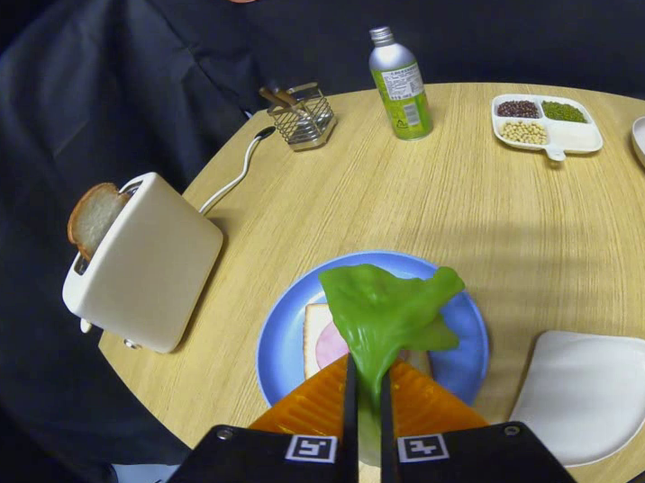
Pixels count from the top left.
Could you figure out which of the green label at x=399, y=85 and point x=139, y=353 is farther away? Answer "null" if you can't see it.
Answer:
point x=139, y=353
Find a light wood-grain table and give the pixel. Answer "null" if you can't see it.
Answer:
x=532, y=245
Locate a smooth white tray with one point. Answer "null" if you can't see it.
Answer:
x=590, y=395
